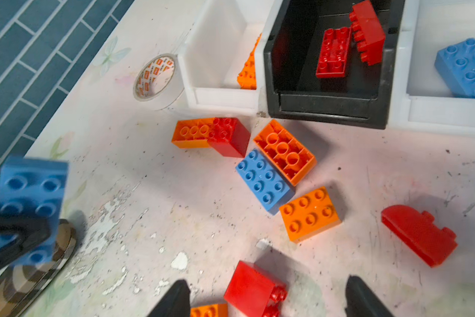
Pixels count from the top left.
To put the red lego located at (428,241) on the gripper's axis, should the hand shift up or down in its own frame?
down
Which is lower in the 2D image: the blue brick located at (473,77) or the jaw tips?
the jaw tips
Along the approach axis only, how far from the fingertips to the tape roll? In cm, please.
approx. 36.6 cm
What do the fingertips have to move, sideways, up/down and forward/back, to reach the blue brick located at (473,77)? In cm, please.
right 18.7 cm, up 3.6 cm, forward 16.4 cm
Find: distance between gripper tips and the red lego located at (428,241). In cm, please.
approx. 14.9 cm
